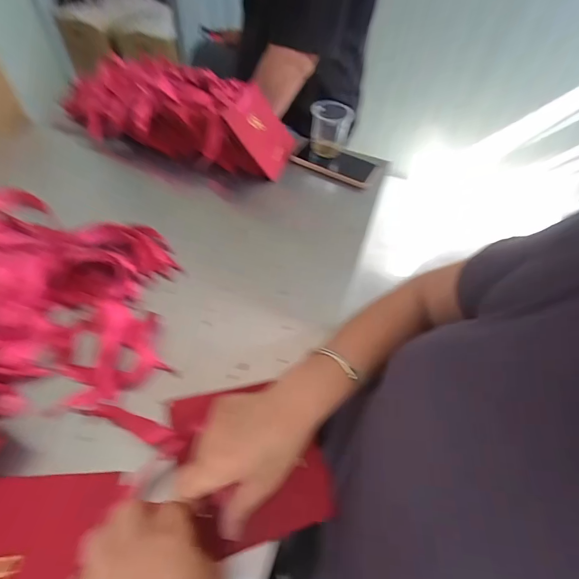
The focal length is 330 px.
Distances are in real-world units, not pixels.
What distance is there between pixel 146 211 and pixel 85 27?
188.3 centimetres

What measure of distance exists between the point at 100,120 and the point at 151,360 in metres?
0.487

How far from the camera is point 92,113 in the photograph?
599mm

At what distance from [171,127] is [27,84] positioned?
943mm

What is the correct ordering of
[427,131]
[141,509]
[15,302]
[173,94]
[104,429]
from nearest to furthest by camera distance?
[141,509]
[104,429]
[15,302]
[173,94]
[427,131]

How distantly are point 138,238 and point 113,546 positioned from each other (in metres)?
0.366

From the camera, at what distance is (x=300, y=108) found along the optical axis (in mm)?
922

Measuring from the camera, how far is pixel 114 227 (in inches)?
18.06

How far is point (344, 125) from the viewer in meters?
0.616

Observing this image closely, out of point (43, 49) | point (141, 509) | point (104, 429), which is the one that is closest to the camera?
point (141, 509)

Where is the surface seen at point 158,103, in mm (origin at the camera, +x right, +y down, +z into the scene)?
(-232, -328, 574)

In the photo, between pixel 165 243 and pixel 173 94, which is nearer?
pixel 165 243

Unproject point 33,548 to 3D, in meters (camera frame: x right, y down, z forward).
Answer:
(-0.221, 0.224, 0.282)

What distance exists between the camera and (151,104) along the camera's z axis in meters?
0.577

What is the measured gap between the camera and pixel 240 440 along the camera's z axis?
0.258m

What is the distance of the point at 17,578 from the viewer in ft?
0.880

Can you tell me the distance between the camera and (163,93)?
56.5cm

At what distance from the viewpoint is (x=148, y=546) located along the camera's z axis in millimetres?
222

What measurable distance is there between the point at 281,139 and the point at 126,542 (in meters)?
0.641

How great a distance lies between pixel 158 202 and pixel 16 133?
0.891ft

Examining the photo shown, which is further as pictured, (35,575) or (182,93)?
(182,93)

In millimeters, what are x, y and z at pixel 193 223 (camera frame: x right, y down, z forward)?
(-204, -140, 689)

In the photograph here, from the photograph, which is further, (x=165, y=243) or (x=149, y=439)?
(x=165, y=243)
